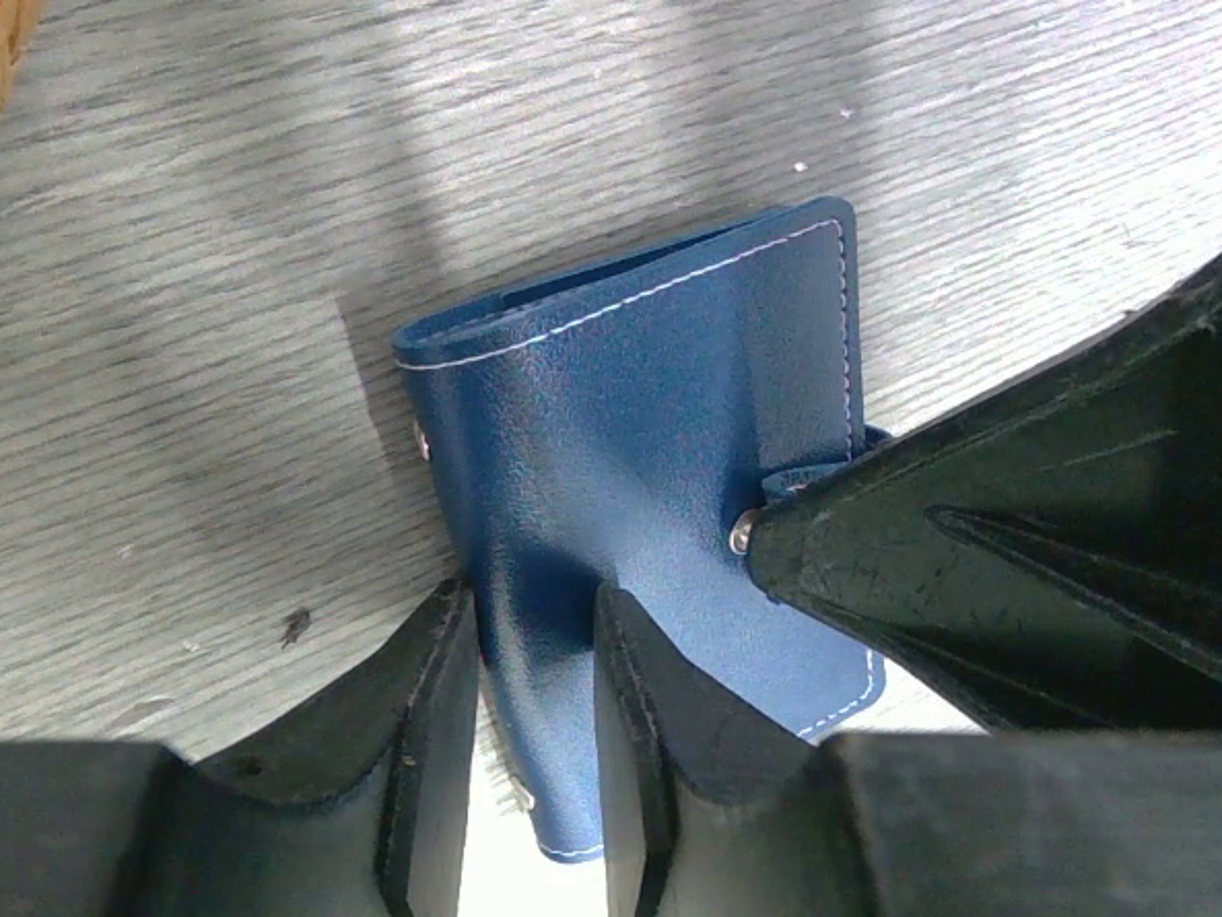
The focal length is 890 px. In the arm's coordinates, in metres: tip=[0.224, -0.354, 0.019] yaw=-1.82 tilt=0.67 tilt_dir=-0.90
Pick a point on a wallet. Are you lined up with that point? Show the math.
Wallet: pixel (633, 390)
Going straight down, the gripper lands at: (527, 606)
Error right in the image ≈ 0.014 m
Error up in the image ≈ 0.038 m
Image right, in the arm's axes = (cos(yaw), sin(yaw)) = (cos(-1.82), sin(-1.82)) = (-0.247, -0.969)
Image up, in the arm's axes = (-sin(yaw), cos(yaw)) = (0.969, -0.247)
Move = error right × image right + error up × image up = 0.014 × (-0.247, -0.969) + 0.038 × (0.969, -0.247) = (0.033, -0.023) m
Goal = tip + move = (0.224, -0.354) + (0.033, -0.023) = (0.257, -0.377) m
Distance to move = √(0.033² + (-0.023)²) = 0.040 m
Lined up (within 0.02 m)? 0.040 ≥ 0.02, so no
